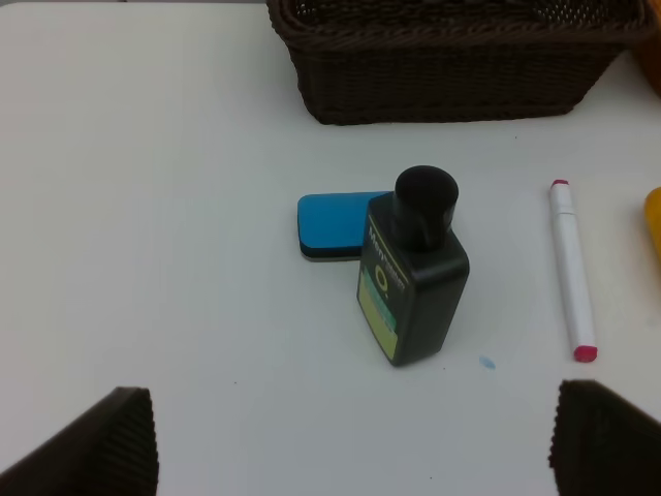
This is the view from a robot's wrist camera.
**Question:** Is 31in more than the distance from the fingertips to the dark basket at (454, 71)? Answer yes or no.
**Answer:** Yes

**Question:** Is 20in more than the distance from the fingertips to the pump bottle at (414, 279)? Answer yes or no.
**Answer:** Yes

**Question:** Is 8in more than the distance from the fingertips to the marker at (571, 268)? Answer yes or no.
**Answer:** No

